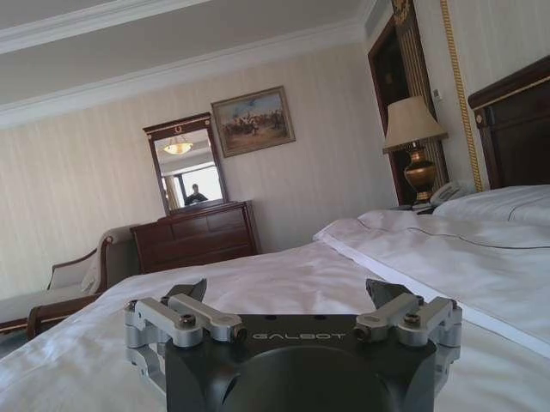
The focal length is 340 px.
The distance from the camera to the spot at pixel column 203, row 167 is 3.61 meters.
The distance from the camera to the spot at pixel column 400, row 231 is 1.06 meters.
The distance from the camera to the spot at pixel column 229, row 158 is 3.63 meters.
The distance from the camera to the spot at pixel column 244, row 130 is 3.60 meters.
